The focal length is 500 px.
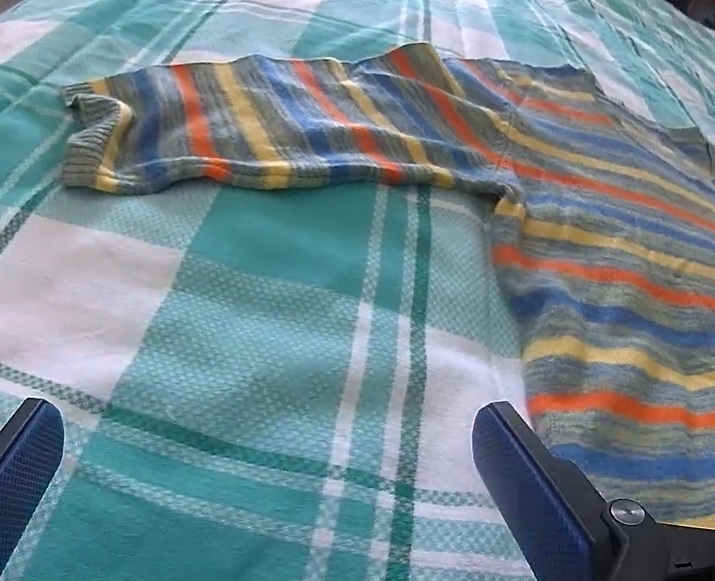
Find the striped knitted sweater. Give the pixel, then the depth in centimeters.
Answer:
(637, 245), 23.2 centimeters

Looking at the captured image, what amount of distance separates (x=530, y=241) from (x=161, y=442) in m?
0.18

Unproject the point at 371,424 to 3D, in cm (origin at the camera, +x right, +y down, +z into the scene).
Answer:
(0.5, 4.0, 14.5)

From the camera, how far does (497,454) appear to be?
98 millimetres

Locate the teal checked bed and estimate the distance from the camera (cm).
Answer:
(191, 375), 14.1 cm

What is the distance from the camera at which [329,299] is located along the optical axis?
0.17m

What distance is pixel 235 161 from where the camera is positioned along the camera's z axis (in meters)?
0.21

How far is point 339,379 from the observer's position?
6.04 inches

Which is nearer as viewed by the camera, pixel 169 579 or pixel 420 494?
pixel 169 579

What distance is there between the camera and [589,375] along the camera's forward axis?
172mm

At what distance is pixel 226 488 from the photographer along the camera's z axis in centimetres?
12.1

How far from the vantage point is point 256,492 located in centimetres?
12.3

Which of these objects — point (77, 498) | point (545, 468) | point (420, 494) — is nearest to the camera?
point (545, 468)

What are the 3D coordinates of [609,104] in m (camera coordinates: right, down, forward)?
(0.204, -0.139, 0.339)

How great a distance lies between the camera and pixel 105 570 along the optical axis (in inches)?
3.79

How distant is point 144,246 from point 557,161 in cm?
22.9

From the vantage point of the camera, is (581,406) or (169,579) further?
(581,406)

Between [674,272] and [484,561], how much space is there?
185mm

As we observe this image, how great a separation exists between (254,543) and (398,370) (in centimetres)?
7.2
